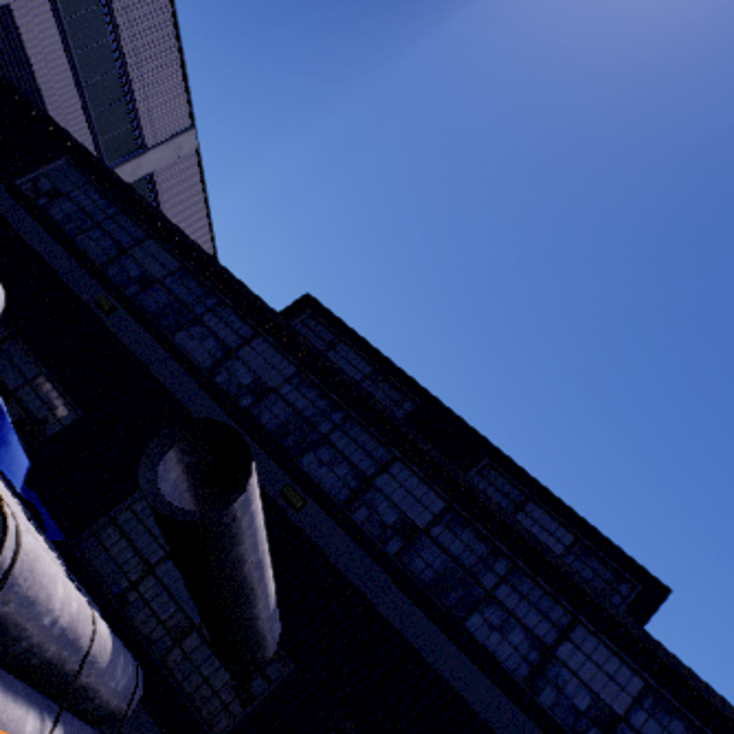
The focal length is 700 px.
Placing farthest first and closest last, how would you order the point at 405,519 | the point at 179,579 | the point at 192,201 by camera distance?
the point at 192,201, the point at 405,519, the point at 179,579

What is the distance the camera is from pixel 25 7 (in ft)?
67.8

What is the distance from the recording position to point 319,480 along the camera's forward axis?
40.9ft

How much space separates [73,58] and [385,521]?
64.6 feet

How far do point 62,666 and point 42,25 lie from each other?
21079mm

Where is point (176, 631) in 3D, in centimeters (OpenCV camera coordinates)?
(-299, 413, 1078)

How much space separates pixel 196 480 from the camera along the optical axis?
24.3 feet

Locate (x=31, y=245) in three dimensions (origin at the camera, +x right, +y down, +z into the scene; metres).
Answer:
(-7.59, -2.73, 15.25)

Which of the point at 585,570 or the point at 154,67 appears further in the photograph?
the point at 154,67

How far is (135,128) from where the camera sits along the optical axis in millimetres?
26345

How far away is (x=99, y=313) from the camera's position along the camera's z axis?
14216 mm

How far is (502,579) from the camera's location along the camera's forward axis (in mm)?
11628

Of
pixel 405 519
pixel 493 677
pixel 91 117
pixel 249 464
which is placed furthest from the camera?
pixel 91 117

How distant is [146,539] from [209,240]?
943 inches

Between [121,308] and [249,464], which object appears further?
[121,308]

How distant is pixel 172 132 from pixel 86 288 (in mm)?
15482

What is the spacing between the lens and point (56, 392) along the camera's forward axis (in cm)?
1320

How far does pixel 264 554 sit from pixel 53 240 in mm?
10728

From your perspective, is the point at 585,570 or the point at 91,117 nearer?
the point at 585,570

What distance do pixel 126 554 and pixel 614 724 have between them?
7857 millimetres

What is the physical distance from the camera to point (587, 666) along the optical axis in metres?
10.9

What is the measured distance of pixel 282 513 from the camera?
39.0ft

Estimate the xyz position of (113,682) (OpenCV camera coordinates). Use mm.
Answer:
(-3229, 3985, 8686)
